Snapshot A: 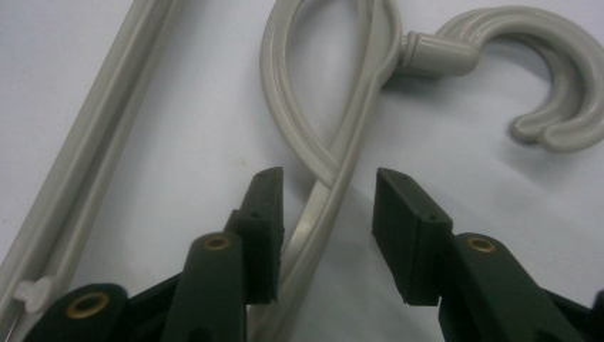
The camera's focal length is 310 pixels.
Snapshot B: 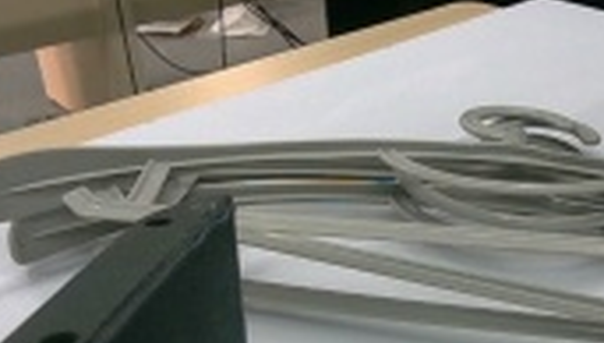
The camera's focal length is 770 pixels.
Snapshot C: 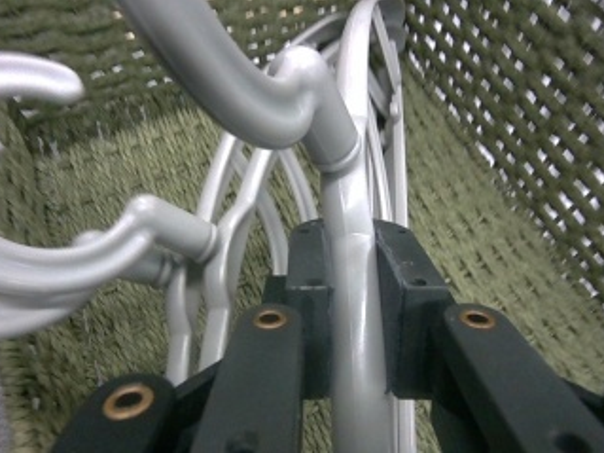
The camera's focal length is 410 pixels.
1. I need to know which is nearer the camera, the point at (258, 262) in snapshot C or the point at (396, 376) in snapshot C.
the point at (396, 376) in snapshot C
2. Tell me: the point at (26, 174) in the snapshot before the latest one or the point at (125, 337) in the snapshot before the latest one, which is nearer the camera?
the point at (125, 337) in the snapshot before the latest one
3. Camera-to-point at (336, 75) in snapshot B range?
55.5 centimetres
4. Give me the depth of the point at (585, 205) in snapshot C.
20.5 centimetres
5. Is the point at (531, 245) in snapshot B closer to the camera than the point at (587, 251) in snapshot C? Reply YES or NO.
NO
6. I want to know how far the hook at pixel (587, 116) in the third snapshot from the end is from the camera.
11.5 centimetres
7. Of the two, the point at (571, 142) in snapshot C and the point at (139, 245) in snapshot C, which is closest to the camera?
the point at (139, 245) in snapshot C
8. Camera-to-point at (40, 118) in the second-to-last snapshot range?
217.5 centimetres
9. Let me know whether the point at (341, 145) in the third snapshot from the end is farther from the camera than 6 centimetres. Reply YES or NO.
YES
